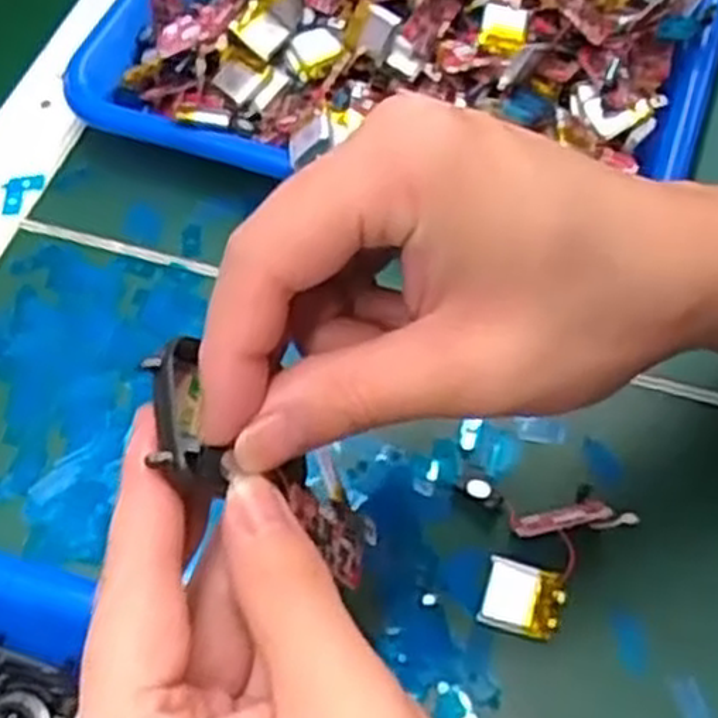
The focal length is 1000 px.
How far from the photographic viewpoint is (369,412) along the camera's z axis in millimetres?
228

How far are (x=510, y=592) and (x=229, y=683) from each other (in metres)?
0.11

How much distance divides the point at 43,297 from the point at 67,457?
67 millimetres

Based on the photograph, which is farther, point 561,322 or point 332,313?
point 332,313

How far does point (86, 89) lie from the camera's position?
393 millimetres

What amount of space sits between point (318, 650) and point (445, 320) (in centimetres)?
7.3

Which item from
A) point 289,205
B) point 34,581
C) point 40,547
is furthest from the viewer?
point 40,547

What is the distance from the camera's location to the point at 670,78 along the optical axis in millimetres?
387

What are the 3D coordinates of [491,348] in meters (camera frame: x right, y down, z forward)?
(0.029, -0.003, 0.219)

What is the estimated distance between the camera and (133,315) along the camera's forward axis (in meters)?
0.37

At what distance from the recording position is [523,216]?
0.21 m

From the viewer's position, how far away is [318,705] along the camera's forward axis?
0.667 feet

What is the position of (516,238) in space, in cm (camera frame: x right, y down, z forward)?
(3.3, -2.6, 21.0)

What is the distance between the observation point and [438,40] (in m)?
0.38

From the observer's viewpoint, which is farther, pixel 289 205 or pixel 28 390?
pixel 28 390

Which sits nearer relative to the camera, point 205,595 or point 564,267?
point 564,267

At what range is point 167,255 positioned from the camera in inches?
15.25

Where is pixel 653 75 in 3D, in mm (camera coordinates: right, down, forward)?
(118, -113, 387)

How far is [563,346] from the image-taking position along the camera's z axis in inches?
8.64

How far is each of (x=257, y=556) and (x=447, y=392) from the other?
54 mm

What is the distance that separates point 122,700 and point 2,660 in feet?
0.39

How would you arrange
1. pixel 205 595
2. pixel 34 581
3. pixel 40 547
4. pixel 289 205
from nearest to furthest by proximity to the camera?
pixel 289 205, pixel 205 595, pixel 34 581, pixel 40 547

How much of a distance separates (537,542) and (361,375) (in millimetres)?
118
